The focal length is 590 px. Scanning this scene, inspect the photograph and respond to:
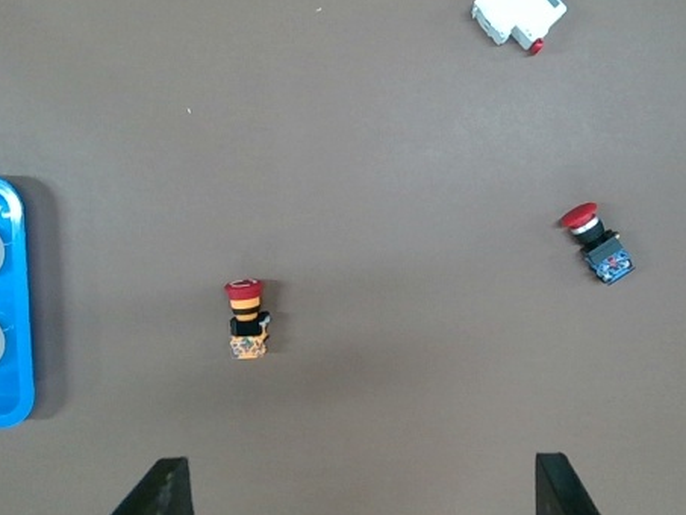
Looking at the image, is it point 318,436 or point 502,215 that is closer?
point 502,215

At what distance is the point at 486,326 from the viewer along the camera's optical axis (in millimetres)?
600

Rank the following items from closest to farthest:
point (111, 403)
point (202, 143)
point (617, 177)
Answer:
point (617, 177)
point (202, 143)
point (111, 403)

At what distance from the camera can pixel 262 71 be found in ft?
1.968

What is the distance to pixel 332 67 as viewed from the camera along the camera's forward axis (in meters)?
0.590

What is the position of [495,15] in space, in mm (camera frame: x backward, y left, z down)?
(-531, -142, -225)

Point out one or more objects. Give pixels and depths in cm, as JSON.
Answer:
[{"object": "tray", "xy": [8, 296], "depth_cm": 66.1}]

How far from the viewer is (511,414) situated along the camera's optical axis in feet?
1.995

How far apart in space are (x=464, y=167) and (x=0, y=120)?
0.483 m

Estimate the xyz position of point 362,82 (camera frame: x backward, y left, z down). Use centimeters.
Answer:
(-58.7, -2.1, -17.6)

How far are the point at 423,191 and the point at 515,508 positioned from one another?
1.170 feet

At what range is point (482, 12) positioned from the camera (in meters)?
0.536

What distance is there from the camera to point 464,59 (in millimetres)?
571

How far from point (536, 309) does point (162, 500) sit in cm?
51.4

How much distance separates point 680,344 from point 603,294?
0.097m

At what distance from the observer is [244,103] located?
60.6 centimetres

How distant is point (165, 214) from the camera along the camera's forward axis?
24.82 inches

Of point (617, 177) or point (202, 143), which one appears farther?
point (202, 143)
